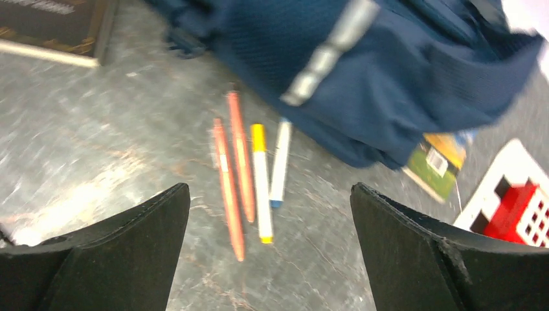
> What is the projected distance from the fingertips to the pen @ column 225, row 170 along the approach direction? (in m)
about 0.088 m
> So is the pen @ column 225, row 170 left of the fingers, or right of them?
left
